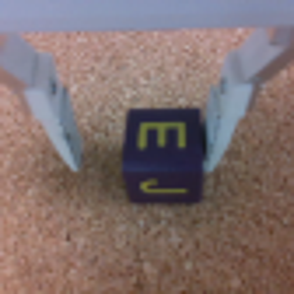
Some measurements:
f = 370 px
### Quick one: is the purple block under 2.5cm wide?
Nope.

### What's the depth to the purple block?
The distance from the camera to the purple block is 16.9cm.

